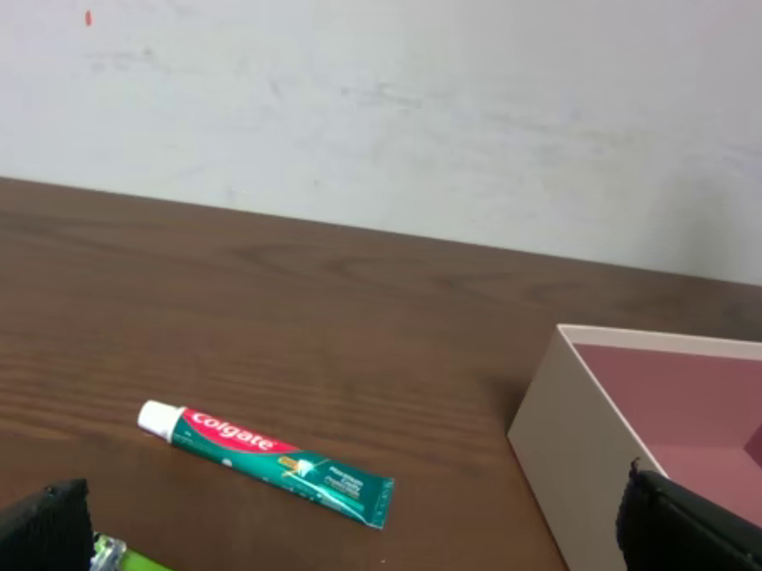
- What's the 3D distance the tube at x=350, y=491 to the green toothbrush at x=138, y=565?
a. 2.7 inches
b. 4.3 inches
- b
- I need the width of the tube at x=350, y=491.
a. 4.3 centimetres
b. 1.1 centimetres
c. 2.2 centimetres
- c
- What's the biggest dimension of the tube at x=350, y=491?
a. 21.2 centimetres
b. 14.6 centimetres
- b
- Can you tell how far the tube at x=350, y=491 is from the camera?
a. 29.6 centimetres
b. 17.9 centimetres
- a
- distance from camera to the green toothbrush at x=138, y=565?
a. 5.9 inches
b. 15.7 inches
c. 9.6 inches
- c
